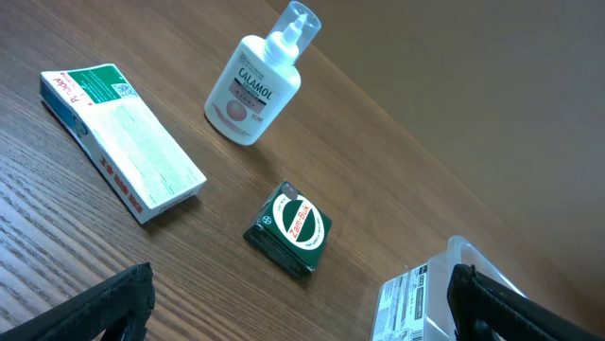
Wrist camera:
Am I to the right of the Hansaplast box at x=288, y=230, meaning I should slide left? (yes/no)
Yes.
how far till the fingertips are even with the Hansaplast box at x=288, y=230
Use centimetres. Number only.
13.5
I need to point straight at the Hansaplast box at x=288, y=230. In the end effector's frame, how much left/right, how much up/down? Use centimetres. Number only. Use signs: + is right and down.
[-1.1, 8.3]
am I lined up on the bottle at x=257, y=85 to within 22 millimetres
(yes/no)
No.
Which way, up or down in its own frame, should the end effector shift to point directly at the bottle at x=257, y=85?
up
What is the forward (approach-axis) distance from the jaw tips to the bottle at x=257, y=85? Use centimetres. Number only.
19.5
